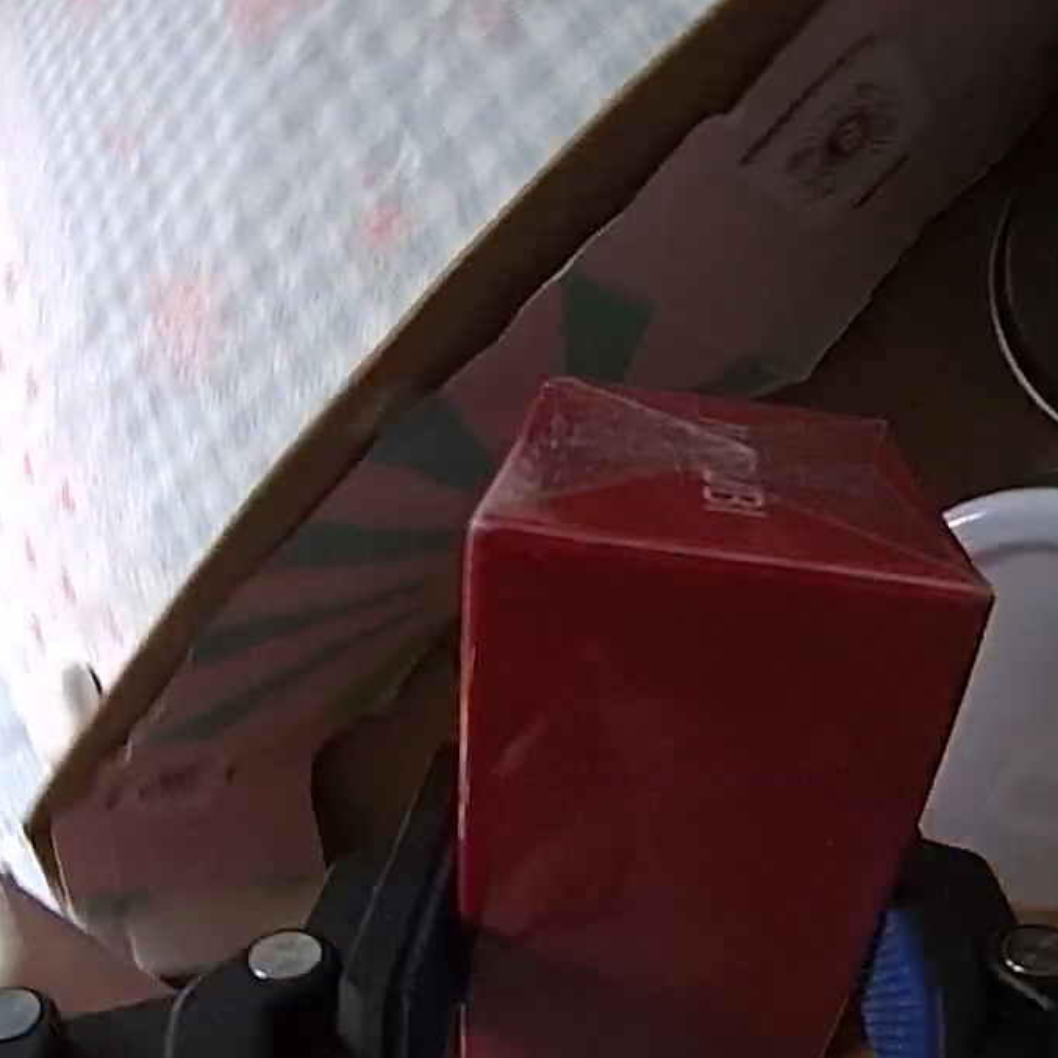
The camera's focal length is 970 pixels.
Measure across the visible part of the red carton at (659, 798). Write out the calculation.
Actual size ≈ 4.3 cm
Edge pixels: (459, 774), (914, 830)
Size in the image = √((914 − 459)² + (830 − 774)²) = 458 px
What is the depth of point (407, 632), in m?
0.227
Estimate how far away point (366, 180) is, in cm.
26.2
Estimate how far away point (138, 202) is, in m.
0.314
